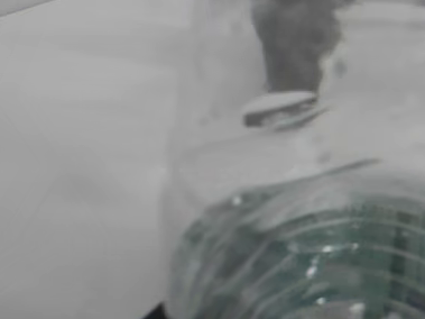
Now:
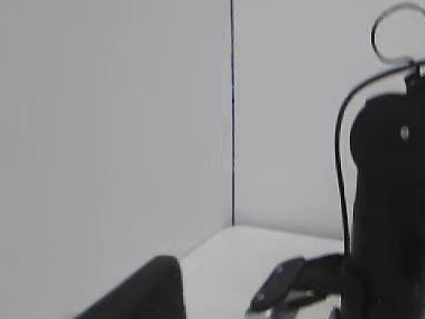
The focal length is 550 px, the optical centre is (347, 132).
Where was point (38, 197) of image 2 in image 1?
out of view
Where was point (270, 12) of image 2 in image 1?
out of view
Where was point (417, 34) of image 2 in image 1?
out of view
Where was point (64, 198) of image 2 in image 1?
out of view
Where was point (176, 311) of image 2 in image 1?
on the gripper
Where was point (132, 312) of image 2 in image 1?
on the gripper
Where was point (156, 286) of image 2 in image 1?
on the gripper
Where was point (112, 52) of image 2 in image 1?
out of view
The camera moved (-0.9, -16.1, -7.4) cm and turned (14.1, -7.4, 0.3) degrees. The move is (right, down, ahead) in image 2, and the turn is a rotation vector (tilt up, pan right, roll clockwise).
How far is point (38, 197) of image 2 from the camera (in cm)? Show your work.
In image 1: out of view, so can't triangulate
Depth by eye ≈ 70.8 cm
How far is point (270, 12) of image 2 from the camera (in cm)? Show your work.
In image 1: out of view, so can't triangulate
Depth by eye ≈ 73.7 cm
